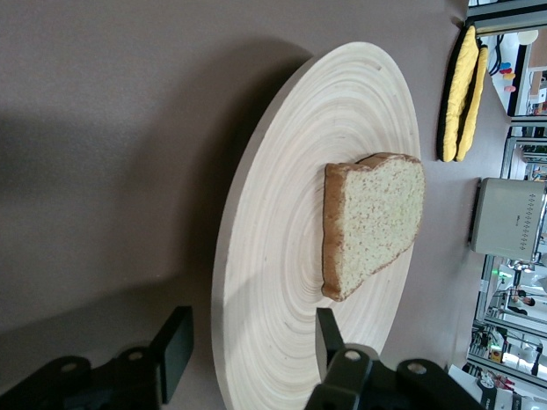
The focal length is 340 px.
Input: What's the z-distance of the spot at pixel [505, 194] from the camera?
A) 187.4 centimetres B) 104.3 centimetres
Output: B
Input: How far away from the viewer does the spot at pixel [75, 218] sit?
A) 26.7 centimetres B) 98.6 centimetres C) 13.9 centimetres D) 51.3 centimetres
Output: C
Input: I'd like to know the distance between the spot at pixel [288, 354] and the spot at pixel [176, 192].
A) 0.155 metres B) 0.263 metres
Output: A
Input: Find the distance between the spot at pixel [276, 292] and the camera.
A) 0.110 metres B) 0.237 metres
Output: B
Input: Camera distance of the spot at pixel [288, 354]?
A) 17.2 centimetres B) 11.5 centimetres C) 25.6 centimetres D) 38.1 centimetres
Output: C
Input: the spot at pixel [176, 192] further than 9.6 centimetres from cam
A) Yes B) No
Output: A
